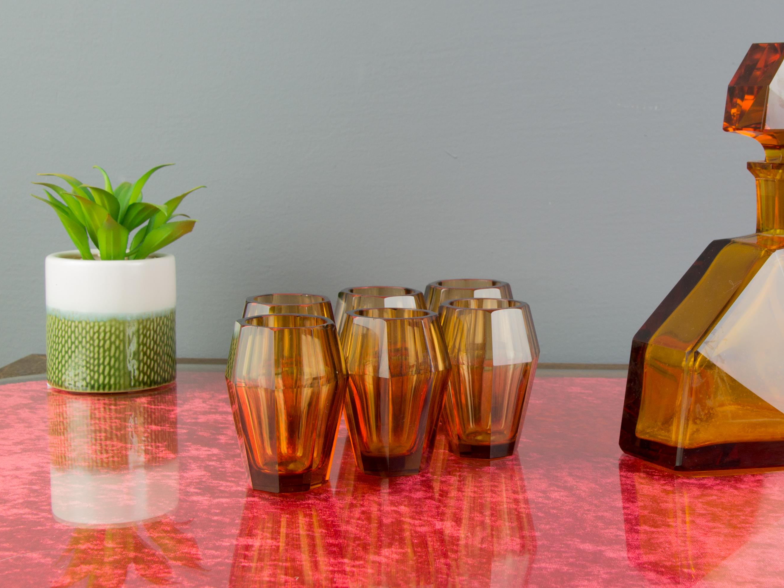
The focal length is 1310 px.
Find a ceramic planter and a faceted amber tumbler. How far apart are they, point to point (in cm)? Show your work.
Ceramic planter: pixel (110, 322), depth ≈ 75.0 cm
Faceted amber tumbler: pixel (285, 398), depth ≈ 59.0 cm
Offset in the image plane ≈ 13.1 cm
Depth offset = 75.0 - 59.0 = 16.0 cm
Straight-line distance = √(offset in the image plane² + depth offset²) = √(13.1² + 16.0²) = 20.7 cm
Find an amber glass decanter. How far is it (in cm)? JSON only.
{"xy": [778, 312], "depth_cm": 64.2}
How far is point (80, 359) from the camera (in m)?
0.75
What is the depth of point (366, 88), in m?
0.84
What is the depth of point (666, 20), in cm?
83.6
